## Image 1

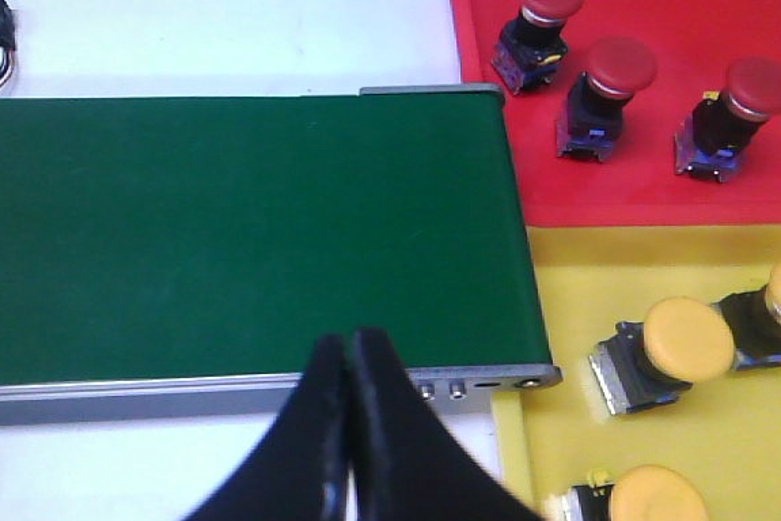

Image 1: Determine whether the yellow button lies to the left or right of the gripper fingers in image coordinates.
Right

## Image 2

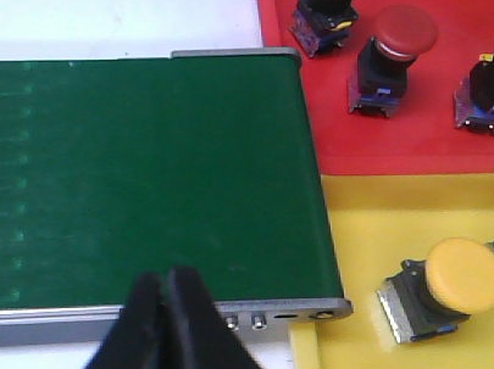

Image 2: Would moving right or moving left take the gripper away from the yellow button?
Left

